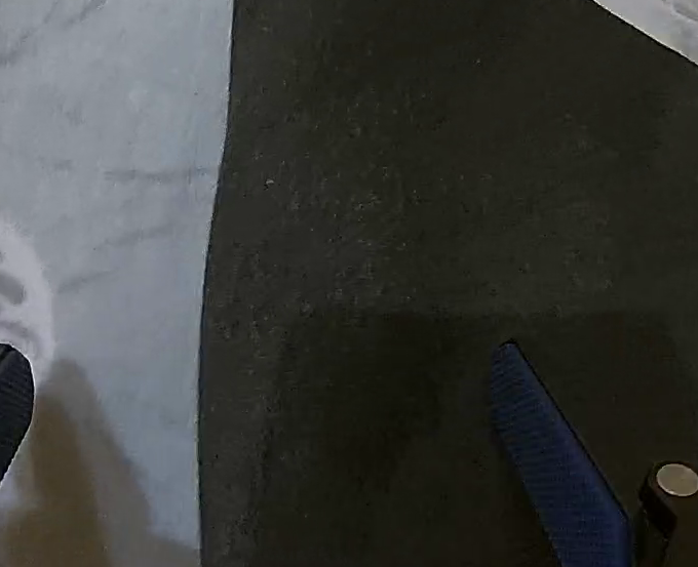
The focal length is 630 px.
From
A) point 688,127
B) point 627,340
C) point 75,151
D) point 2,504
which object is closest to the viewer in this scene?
point 2,504

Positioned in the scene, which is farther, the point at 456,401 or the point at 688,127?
the point at 688,127

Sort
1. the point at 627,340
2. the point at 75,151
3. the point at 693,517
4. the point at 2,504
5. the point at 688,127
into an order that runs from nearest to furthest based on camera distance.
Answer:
the point at 693,517 → the point at 2,504 → the point at 75,151 → the point at 627,340 → the point at 688,127

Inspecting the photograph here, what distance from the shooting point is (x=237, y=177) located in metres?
0.148

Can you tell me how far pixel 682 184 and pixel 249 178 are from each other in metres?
0.149

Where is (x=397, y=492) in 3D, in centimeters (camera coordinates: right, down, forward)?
(1.1, 4.5, 13.3)

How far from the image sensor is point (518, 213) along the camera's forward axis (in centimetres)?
16.8

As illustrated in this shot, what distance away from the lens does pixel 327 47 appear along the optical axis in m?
0.160

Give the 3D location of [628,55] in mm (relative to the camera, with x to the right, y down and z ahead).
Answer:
(106, -79, 209)

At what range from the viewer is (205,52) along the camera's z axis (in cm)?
15.8

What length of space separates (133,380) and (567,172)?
5.19 inches

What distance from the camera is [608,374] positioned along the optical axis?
0.539 feet

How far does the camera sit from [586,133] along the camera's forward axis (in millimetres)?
187

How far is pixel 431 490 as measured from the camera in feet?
0.443

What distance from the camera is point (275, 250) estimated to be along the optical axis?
5.63 inches

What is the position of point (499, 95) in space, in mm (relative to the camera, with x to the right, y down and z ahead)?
(45, -53, 178)

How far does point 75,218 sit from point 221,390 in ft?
0.164

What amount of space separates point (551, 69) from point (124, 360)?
154 millimetres

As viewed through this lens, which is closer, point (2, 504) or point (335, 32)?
point (2, 504)

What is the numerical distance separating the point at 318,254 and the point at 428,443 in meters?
0.049

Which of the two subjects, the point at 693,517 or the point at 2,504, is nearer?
the point at 693,517

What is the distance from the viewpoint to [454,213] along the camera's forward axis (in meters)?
0.160
